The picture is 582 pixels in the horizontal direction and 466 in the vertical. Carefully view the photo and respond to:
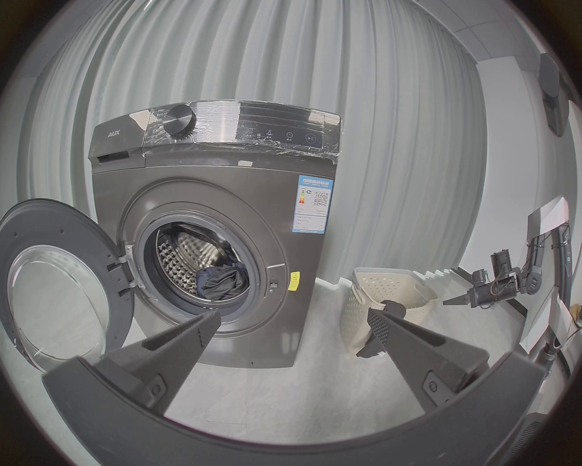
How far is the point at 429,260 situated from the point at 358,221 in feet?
3.151

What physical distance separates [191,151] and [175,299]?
0.413 metres

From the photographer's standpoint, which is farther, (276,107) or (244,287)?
(244,287)

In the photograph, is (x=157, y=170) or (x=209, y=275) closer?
(x=157, y=170)

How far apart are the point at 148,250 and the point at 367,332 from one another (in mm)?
787

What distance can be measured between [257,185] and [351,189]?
75.8 cm

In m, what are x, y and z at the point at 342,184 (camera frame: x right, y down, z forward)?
(0.312, -0.289, 0.900)

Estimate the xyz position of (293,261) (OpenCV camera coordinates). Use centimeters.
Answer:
(0.6, 6.3, 33.9)

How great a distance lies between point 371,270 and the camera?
71.1 cm

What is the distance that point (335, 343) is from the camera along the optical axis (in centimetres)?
66.1

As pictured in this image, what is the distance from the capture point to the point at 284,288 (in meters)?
0.368

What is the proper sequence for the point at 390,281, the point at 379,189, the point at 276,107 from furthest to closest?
the point at 379,189 → the point at 390,281 → the point at 276,107

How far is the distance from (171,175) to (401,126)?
119.5cm

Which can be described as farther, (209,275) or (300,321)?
(209,275)

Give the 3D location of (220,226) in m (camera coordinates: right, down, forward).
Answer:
(-0.139, -0.011, 0.300)

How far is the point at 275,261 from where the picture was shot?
34.5 centimetres

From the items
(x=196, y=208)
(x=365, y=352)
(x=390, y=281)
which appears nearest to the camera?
(x=196, y=208)

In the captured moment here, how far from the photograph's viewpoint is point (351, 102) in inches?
28.59

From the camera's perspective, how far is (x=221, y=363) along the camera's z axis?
467 mm

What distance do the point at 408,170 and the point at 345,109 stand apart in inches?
22.73

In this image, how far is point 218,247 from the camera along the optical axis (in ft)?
2.006

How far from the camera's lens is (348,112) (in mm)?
755

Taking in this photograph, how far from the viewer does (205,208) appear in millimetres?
290
